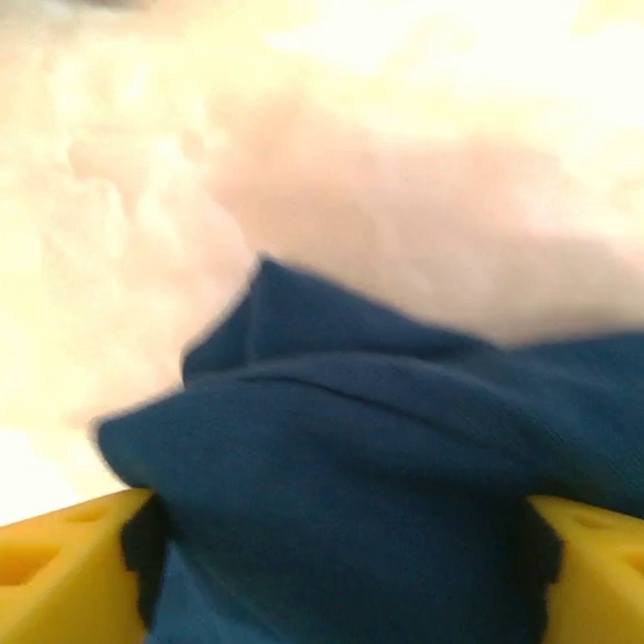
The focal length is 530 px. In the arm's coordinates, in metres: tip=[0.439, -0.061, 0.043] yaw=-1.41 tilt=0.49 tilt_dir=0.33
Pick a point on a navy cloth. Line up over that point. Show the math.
Navy cloth: pixel (346, 455)
Where the gripper would land: (340, 519)
Gap right in the image ≈ 0.002 m
Gap up in the image ≈ 0.012 m
Image right, in the arm's axes = (cos(yaw), sin(yaw)) = (cos(-1.41), sin(-1.41)) = (0.160, -0.987)
Image up, in the arm's axes = (-sin(yaw), cos(yaw)) = (0.987, 0.160)
Move = gap right · image right + gap up · image up = 0.002 · (0.160, -0.987) + 0.012 · (0.987, 0.160) = (0.012, 0.000) m
New position = tip + move = (0.439, -0.061) + (0.012, 0.000) = (0.451, -0.061) m
Distance to move = √(0.012² + 0.000²) = 0.012 m
Lined up already (within 0.02 m)? 0.012 < 0.02, so yes
